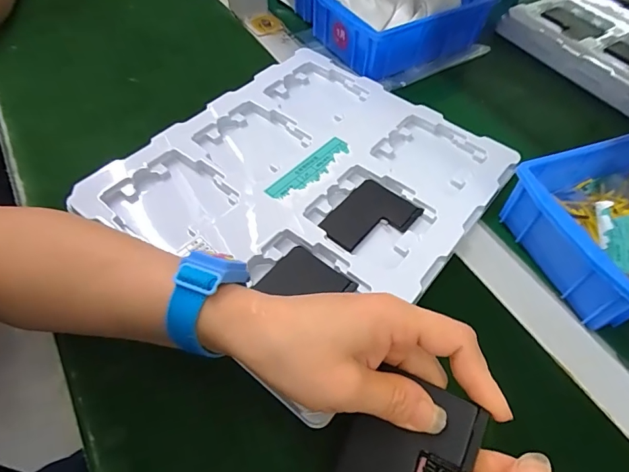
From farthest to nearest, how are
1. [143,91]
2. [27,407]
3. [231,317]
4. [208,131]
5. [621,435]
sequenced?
[27,407]
[143,91]
[208,131]
[621,435]
[231,317]

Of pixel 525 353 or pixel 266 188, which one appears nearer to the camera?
pixel 525 353

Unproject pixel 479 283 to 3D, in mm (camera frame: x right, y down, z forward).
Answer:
(134, 39, 340)

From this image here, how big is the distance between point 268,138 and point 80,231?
213 millimetres

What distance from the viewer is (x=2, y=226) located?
259 mm

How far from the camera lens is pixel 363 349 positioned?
198 mm

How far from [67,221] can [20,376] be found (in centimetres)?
91.5

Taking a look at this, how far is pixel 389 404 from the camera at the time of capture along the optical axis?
0.654 feet

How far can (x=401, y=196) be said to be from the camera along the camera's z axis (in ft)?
1.25

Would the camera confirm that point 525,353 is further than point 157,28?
No

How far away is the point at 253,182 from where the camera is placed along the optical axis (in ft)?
1.24

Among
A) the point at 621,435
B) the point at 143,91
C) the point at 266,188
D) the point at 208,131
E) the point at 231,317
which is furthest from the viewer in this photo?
the point at 143,91

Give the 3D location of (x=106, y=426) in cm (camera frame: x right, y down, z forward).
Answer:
(-13.0, 11.9, 26.1)

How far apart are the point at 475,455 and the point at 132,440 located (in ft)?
0.65

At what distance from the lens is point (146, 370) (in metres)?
0.29

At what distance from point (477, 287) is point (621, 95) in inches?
13.56

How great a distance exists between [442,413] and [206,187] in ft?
0.91

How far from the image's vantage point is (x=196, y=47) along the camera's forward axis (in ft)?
1.66

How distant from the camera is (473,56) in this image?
533 mm

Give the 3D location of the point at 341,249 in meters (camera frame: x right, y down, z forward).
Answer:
(0.022, 0.011, 0.343)

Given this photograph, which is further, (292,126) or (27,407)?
(27,407)

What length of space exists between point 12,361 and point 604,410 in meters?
1.13

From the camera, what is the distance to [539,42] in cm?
53.8
